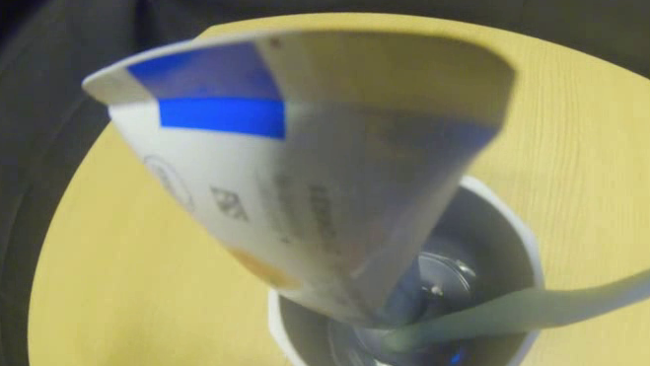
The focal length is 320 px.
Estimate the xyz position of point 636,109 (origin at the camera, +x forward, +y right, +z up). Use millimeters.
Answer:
(197, 299, 114)

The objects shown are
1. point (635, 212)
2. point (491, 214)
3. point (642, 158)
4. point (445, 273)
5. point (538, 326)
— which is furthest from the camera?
point (642, 158)

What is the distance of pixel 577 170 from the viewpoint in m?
0.17

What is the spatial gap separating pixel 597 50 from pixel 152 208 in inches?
21.09

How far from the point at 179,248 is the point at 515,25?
0.47m

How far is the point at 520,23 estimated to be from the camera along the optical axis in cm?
32.1

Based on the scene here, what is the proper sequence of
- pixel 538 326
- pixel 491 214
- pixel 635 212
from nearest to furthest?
pixel 538 326 < pixel 491 214 < pixel 635 212

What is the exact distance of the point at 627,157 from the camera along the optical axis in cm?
16.9

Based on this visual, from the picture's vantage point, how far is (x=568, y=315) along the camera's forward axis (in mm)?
45

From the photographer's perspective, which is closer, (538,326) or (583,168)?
(538,326)

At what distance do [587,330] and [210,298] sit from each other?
0.22 m

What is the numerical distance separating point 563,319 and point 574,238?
0.14m

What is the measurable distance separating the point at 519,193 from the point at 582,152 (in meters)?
0.08

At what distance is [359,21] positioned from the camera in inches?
13.07

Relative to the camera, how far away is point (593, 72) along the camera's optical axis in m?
0.24

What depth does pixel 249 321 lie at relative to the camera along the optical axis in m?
0.15

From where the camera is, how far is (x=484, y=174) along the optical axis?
0.19 m

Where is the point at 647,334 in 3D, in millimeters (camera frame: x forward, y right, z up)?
(89, 186, -93)

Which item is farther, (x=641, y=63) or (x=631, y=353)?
(x=641, y=63)

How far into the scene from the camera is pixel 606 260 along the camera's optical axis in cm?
13.0

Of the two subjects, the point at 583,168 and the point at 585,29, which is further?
the point at 585,29

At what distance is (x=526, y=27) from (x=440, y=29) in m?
0.15

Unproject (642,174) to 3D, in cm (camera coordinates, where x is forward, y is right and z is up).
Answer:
(15.7, 24.5, 2.7)
